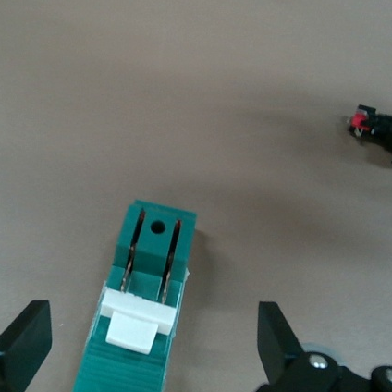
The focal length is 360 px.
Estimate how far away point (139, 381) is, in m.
0.175
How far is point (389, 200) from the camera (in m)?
0.295
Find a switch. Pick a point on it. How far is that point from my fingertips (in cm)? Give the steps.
Where the fingertips would meet: at (154, 322), depth ≈ 16.4 cm
Switch: at (141, 331), depth ≈ 17.4 cm
Forward = object depth - fingertip depth = 17.4 - 16.4 = 1.0 cm
Right of the fingertips ≈ -0.7 cm
Down from the fingertips ≈ 0.8 cm
Total distance = sqrt(forward^2 + right^2 + down^2) = sqrt(1.0^2 + (-0.7)^2 + 0.8^2) = 1.5 cm
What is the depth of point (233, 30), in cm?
40.6
